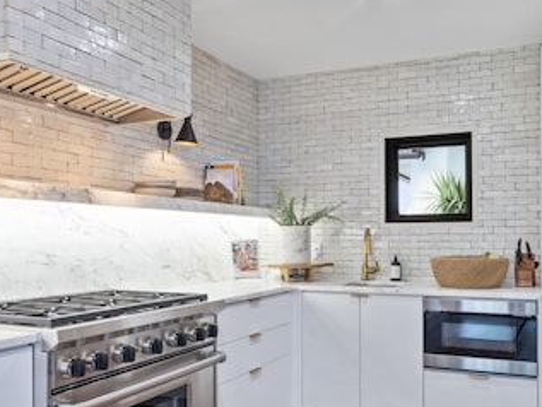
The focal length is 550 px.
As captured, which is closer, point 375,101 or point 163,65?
point 163,65

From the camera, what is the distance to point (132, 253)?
3185 millimetres

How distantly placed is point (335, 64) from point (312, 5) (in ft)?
3.30

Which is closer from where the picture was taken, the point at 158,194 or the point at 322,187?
the point at 158,194

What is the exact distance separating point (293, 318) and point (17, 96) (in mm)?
1942

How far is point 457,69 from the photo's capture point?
3.84 meters

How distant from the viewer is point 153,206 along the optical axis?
9.62 feet

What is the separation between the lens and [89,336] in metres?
1.98

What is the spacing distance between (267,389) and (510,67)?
2637 mm

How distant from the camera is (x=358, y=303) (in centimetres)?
333

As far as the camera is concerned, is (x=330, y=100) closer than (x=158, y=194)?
No

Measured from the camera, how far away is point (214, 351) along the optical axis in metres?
2.68

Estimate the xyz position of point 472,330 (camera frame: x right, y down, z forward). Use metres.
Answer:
(1.17, 0.74, 3.02)

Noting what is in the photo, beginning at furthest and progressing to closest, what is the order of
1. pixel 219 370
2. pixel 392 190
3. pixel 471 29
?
pixel 392 190, pixel 471 29, pixel 219 370

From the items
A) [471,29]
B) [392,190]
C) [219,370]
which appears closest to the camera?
[219,370]

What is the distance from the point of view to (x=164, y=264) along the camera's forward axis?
133 inches

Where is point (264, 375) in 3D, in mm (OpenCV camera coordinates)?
(-36, 1007, 3146)

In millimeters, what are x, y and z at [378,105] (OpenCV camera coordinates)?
(812, -722, 4116)

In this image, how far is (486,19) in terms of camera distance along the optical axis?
3.24 meters

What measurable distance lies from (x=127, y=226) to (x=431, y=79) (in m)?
2.32

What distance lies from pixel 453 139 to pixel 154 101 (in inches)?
84.9

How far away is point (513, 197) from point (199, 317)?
229 centimetres

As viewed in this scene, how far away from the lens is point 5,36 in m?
2.13
